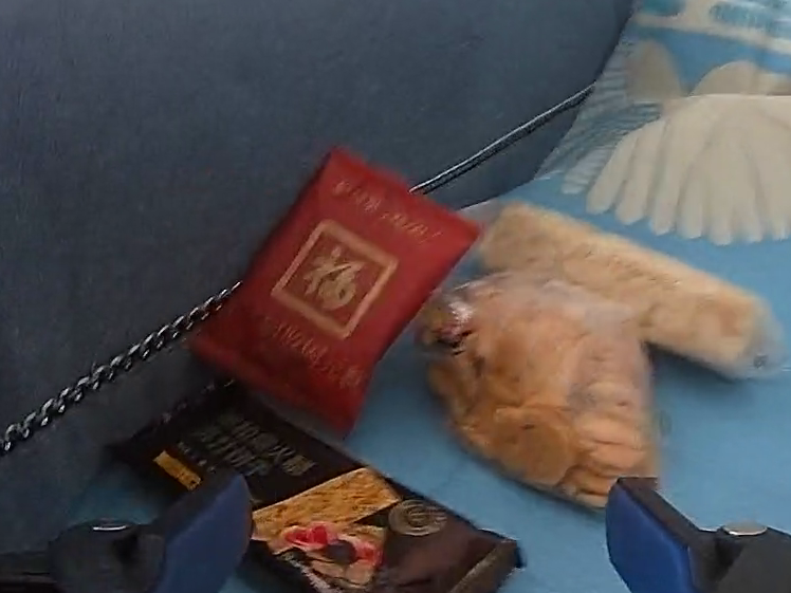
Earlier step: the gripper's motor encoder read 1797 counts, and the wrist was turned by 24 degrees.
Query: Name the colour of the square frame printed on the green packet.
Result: The packet with the square frame is red, not green, and its frame is gold-coloured.
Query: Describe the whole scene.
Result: A red packet with a gold emblem rests near a dark packet with a food picture, and beside them are a clear bag of round, golden-brown pieces and a long, pale tan item in clear wrapping. They sit on light blue fabric with a cream shell-like pattern, next to a dark blue padded surface with a twisted cord or chain running along it. The blue-padded fingers of a gripper reach in from the bottom corners.
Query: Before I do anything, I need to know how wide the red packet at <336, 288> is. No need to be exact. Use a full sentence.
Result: The real width of the red packet at <336, 288> is roughly 5 centimeters.
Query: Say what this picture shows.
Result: Several packaged snacks lie on a light blue patterned fabric beside a dark blue padded surface, with two gripper fingers at the bottom of the view.
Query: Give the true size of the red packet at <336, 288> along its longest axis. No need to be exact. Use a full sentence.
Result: The longest measurement of the red packet at <336, 288> is around 8 centimeters.
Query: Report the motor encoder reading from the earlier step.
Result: The motor encoder read 1797 counts.
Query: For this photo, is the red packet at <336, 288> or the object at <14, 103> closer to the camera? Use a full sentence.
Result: In the depth comparison of the red packet at <336, 288> and the object at <14, 103>, the closer one is the object at <14, 103>.
